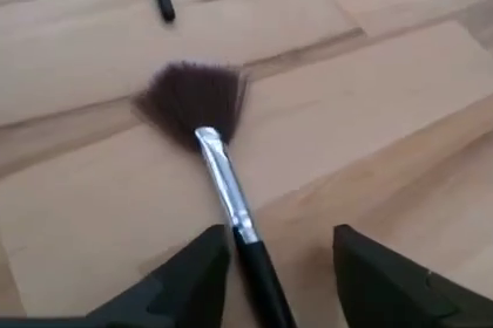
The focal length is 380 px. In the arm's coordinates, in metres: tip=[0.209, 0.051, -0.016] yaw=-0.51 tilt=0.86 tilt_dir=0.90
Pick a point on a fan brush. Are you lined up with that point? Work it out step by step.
Fan brush: pixel (218, 176)
Where the gripper would land if lowered straight down: (279, 247)
Offset right in the picture ~ -0.019 m
Offset up in the picture ~ 0.020 m
Picture right, in the arm's axes = (cos(yaw), sin(yaw)) = (cos(-0.51), sin(-0.51)) = (0.873, -0.488)
Picture up, in the arm's axes = (-sin(yaw), cos(yaw)) = (0.488, 0.873)
Move = offset right * picture right + offset up * picture up = -0.019 * (0.873, -0.488) + 0.020 * (0.488, 0.873) = (-0.007, 0.027) m
Target = tip + move = (0.209, 0.051) + (-0.007, 0.027) = (0.202, 0.078) m
Distance to move = sqrt((-0.007)**2 + 0.027**2) = 0.028 m
Lined up (within 0.02 m)? 0.028 >= 0.02, so no
